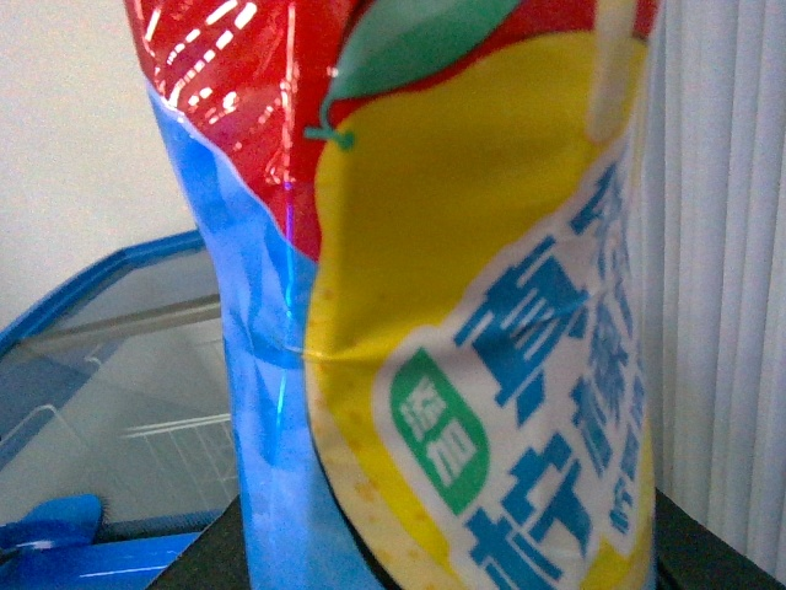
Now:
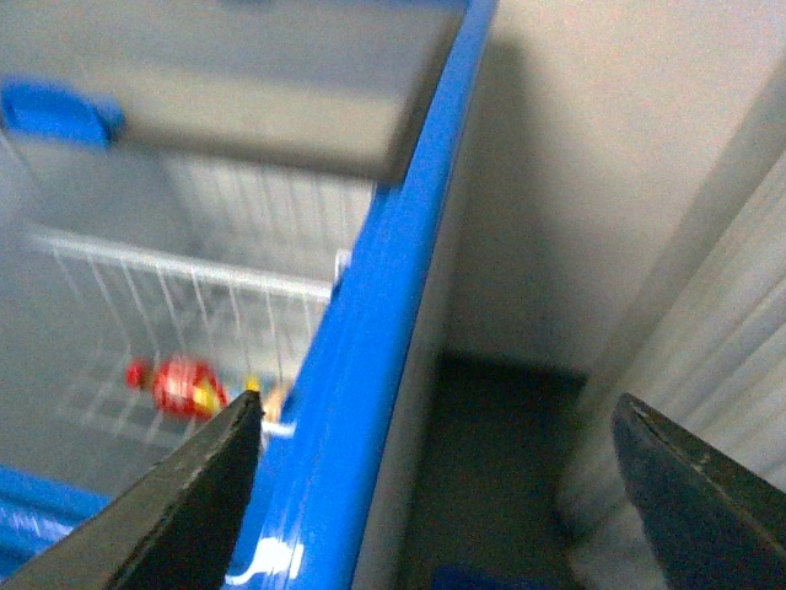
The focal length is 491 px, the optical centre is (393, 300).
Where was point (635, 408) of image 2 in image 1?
on the gripper
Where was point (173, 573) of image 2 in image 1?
on the gripper
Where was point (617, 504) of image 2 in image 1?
on the gripper
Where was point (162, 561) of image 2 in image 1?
on the gripper
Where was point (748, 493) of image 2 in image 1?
on the gripper
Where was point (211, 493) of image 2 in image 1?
on the gripper
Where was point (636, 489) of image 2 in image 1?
on the gripper
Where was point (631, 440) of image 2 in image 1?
on the gripper
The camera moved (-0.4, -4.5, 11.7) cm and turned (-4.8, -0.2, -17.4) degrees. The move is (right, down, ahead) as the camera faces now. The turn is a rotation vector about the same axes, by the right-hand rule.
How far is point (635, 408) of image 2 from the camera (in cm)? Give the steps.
Same point in image 1: it moves with the camera, so can't triangulate
Depth by eye: about 8.9 cm
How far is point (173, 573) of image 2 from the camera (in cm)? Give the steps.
Same point in image 1: it moves with the camera, so can't triangulate
Depth by eye: about 6.5 cm
